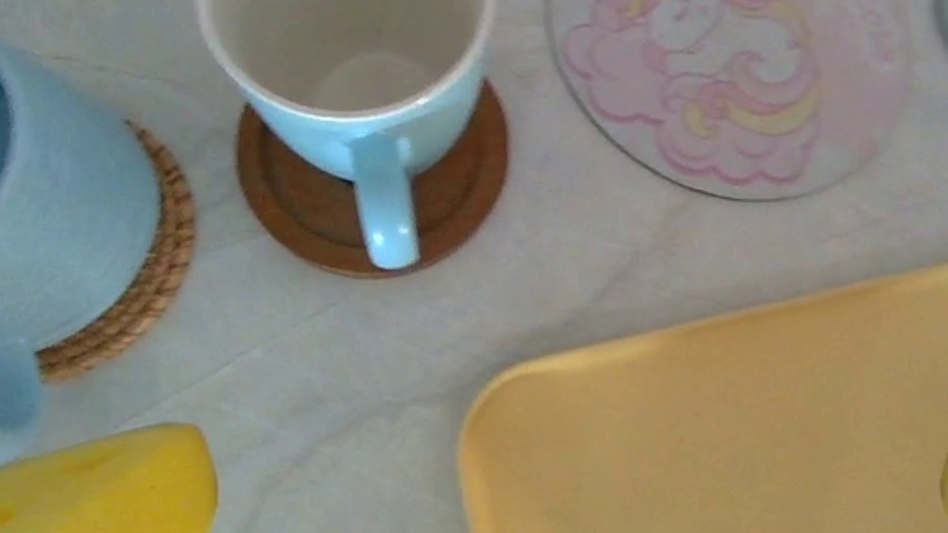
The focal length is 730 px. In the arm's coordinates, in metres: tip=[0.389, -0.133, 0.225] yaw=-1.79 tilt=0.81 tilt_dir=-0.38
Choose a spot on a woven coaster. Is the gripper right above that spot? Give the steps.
Woven coaster: pixel (145, 277)
Spot straight below the gripper: (486, 449)
Gap right in the image ≈ -0.132 m
Gap up in the image ≈ 0.062 m
Image right, in the arm's axes = (cos(yaw), sin(yaw)) = (cos(-1.79), sin(-1.79)) = (-0.217, -0.976)
Image up, in the arm's axes = (-sin(yaw), cos(yaw)) = (0.976, -0.217)
Move = gap right × image right + gap up × image up = -0.132 × (-0.217, -0.976) + 0.062 × (0.976, -0.217) = (0.089, 0.115) m
Target = tip + move = (0.389, -0.133) + (0.089, 0.115) = (0.478, -0.018) m
Distance to move = √(0.089² + 0.115²) = 0.145 m
Lined up (within 0.02 m)? 0.145 ≥ 0.02, so no
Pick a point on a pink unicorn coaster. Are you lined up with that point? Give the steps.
Pink unicorn coaster: pixel (731, 38)
Spot straight below the gripper: (486, 449)
Gap right in the image ≈ 0.110 m
Gap up in the image ≈ 0.185 m
Image right, in the arm's axes = (cos(yaw), sin(yaw)) = (cos(-1.79), sin(-1.79)) = (-0.217, -0.976)
Image up, in the arm's axes = (-sin(yaw), cos(yaw)) = (0.976, -0.217)
Move = gap right × image right + gap up × image up = 0.110 × (-0.217, -0.976) + 0.185 × (0.976, -0.217) = (0.157, -0.148) m
Target = tip + move = (0.389, -0.133) + (0.157, -0.148) = (0.546, -0.281) m
Distance to move = √(0.157² + (-0.148)²) = 0.216 m
Lined up (within 0.02 m)? 0.216 ≥ 0.02, so no
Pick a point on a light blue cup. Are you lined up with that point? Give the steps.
Light blue cup: pixel (350, 38)
Spot straight below the gripper: (486, 449)
Gap right in the image ≈ -0.061 m
Gap up in the image ≈ 0.154 m
Image right, in the arm's axes = (cos(yaw), sin(yaw)) = (cos(-1.79), sin(-1.79)) = (-0.217, -0.976)
Image up, in the arm's axes = (-sin(yaw), cos(yaw)) = (0.976, -0.217)
Move = gap right × image right + gap up × image up = -0.061 × (-0.217, -0.976) + 0.154 × (0.976, -0.217) = (0.164, 0.026) m
Target = tip + move = (0.389, -0.133) + (0.164, 0.026) = (0.553, -0.107) m
Distance to move = √(0.164² + 0.026²) = 0.166 m
Lined up (within 0.02 m)? 0.166 ≥ 0.02, so no
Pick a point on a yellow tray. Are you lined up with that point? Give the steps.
Yellow tray: pixel (787, 444)
Spot straight below the gripper: (486, 449)
Gap right in the image ≈ 0.123 m
Gap up in the image ≈ 0.001 m
Image right, in the arm's axes = (cos(yaw), sin(yaw)) = (cos(-1.79), sin(-1.79)) = (-0.217, -0.976)
Image up, in the arm's axes = (-sin(yaw), cos(yaw)) = (0.976, -0.217)
Move = gap right × image right + gap up × image up = 0.123 × (-0.217, -0.976) + 0.001 × (0.976, -0.217) = (-0.026, -0.120) m
Target = tip + move = (0.389, -0.133) + (-0.026, -0.120) = (0.363, -0.253) m
Distance to move = √((-0.026)² + (-0.120)²) = 0.123 m
Lined up (within 0.02 m)? 0.123 ≥ 0.02, so no
